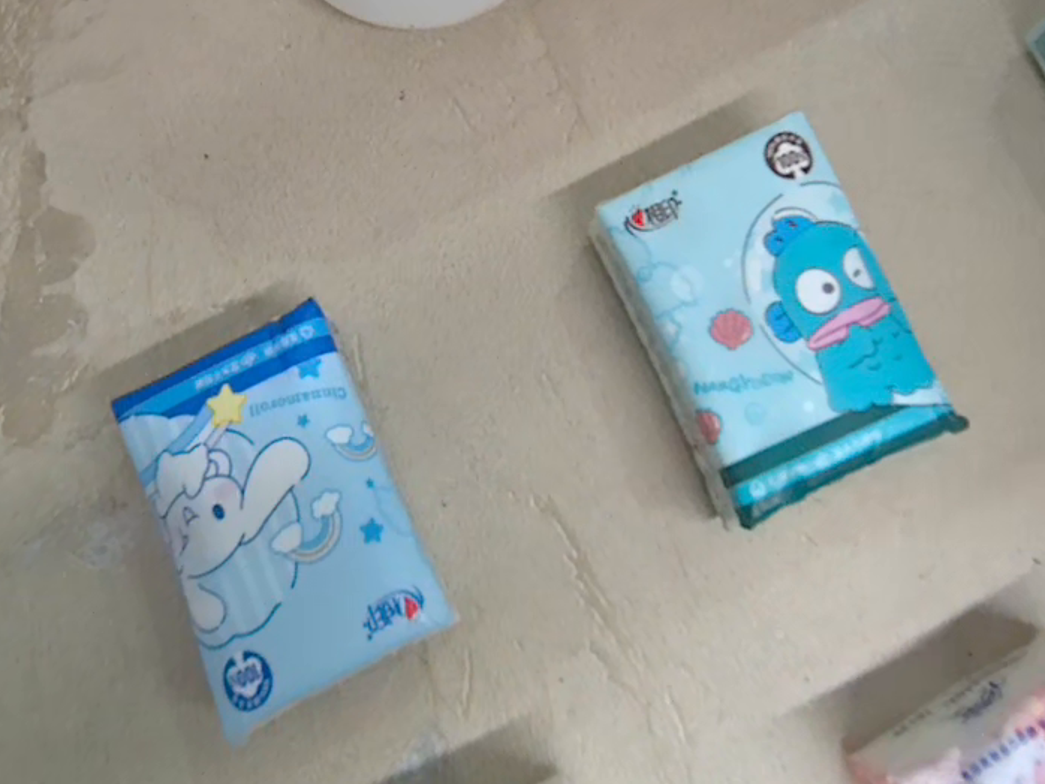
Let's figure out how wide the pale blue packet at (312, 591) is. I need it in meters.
That'd be about 0.047 metres.
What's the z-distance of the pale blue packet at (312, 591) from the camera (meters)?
The camera is 0.205 metres from the pale blue packet at (312, 591).
